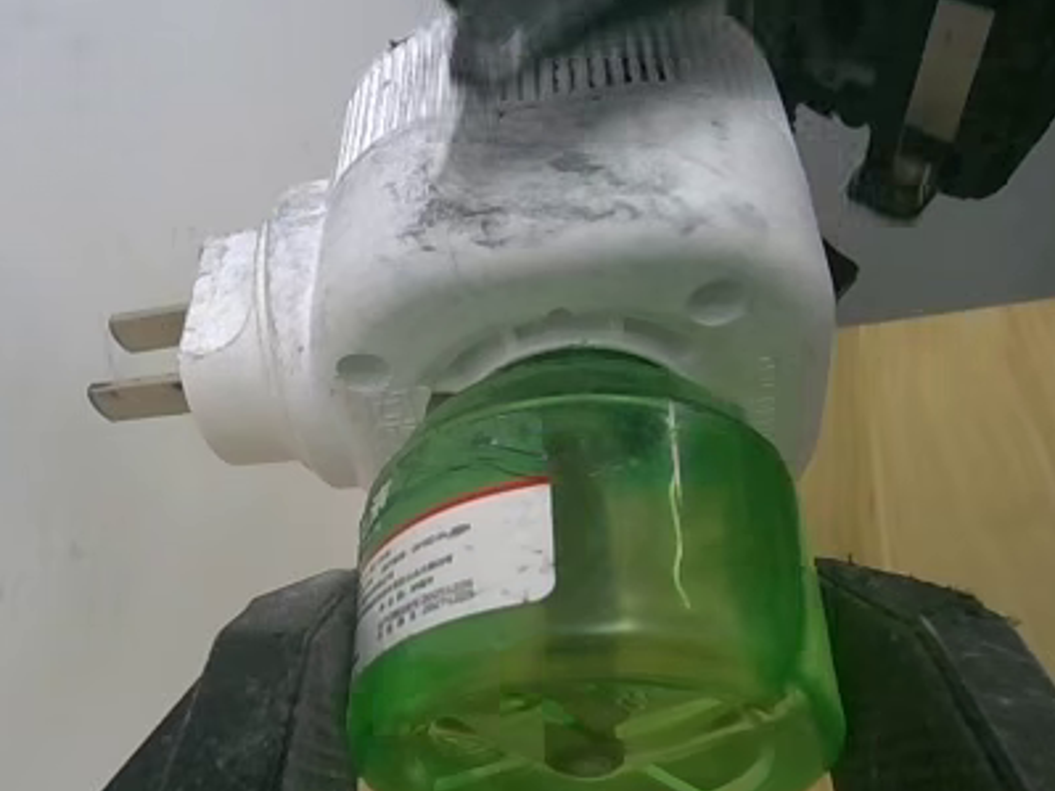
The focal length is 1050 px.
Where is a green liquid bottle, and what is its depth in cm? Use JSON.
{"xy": [593, 591], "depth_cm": 7.3}
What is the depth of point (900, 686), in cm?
7.6
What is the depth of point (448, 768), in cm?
8.3
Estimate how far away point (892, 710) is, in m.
0.08
